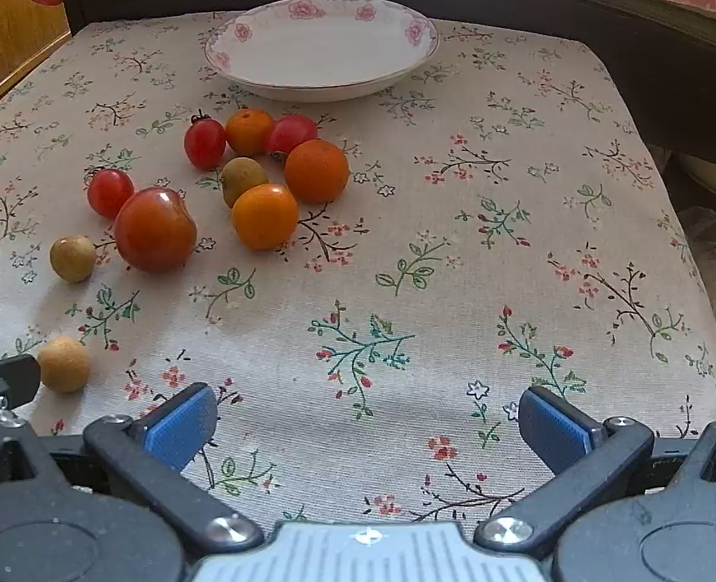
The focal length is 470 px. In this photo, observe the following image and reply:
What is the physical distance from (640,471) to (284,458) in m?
0.135

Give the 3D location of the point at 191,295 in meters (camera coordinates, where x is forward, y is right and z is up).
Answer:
(0.222, -0.081, -0.002)

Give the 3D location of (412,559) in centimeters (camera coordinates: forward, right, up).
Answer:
(5.2, 0.7, -3.3)

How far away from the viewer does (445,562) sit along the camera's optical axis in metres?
0.051

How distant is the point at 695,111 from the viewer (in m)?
0.412

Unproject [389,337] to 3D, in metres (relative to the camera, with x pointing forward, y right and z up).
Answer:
(0.209, 0.014, -0.021)

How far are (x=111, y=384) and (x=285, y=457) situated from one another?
87mm

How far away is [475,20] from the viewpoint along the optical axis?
1.319ft

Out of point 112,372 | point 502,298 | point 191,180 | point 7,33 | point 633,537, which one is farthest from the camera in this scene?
point 7,33

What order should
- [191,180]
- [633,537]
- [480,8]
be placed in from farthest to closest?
[480,8], [191,180], [633,537]

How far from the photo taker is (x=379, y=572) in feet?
0.164

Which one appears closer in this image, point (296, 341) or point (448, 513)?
point (448, 513)

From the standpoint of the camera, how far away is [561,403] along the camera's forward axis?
4.32 inches

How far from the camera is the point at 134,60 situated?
375 millimetres

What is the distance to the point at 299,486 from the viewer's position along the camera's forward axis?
170mm

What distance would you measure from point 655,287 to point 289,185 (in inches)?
8.23

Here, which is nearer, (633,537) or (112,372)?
(633,537)

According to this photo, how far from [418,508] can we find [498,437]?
4.3cm

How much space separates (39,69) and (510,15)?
19.29 inches

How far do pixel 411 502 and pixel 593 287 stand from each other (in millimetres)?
141

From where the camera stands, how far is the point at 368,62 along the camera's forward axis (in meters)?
0.344

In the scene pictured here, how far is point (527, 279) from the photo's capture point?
0.227 meters

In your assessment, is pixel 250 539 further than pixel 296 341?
No
